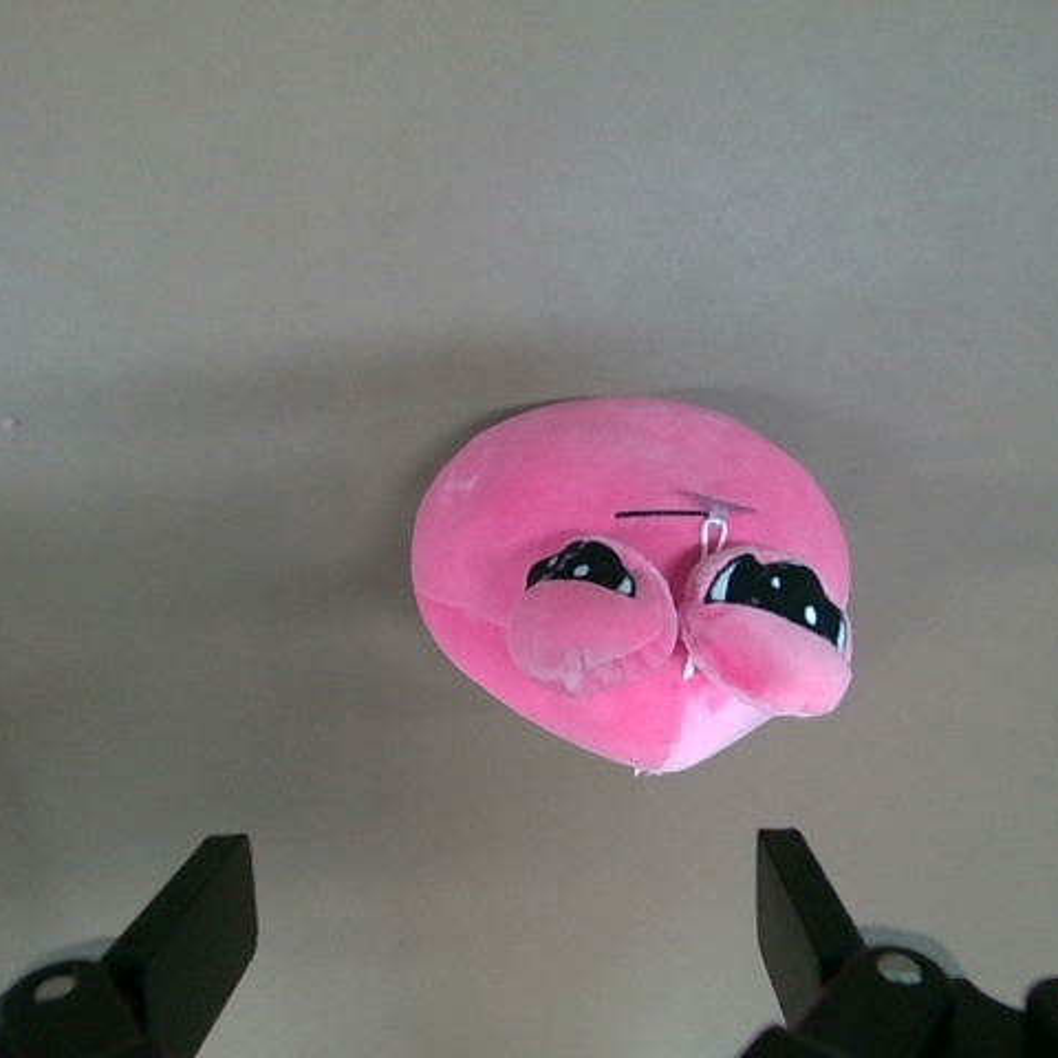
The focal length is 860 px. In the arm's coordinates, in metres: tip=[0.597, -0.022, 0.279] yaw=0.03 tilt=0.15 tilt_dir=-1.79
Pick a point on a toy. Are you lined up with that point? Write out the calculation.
Toy: at (633, 567)
Spot straight below the gripper: (533, 657)
Gap right in the picture ≈ 0.031 m
Gap up in the picture ≈ 0.018 m
Picture right, in the arm's axes = (cos(yaw), sin(yaw)) = (cos(0.03), sin(0.03)) = (1.000, 0.030)
Picture up, in the arm's axes = (-sin(yaw), cos(yaw)) = (-0.030, 1.000)
Move = gap right * picture right + gap up * picture up = 0.031 * (1.000, 0.030) + 0.018 * (-0.030, 1.000) = (0.030, 0.019) m
Goal = tip + move = (0.597, -0.022) + (0.030, 0.019) = (0.627, -0.003) m
Distance to move = sqrt(0.030^2 + 0.019^2) = 0.036 m
Lined up (within 0.02 m)? 0.036 >= 0.02, so no
